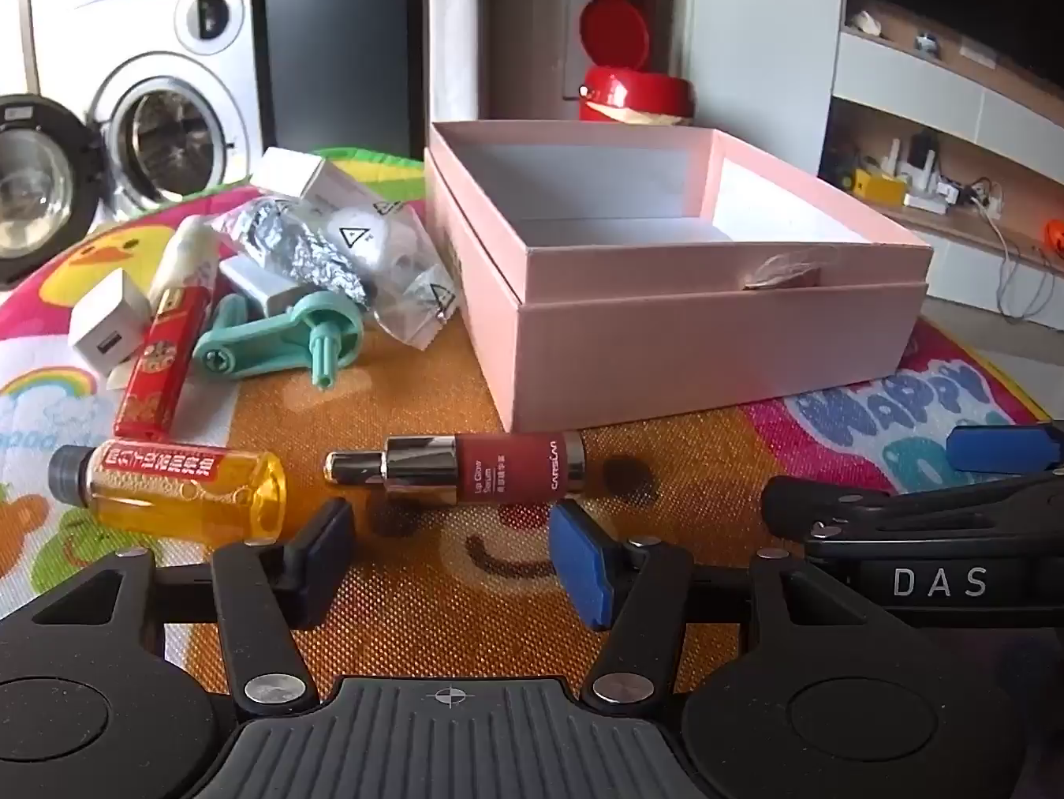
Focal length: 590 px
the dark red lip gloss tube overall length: 8 centimetres
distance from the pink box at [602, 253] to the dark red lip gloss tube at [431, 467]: 8 centimetres
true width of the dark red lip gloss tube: 2 centimetres
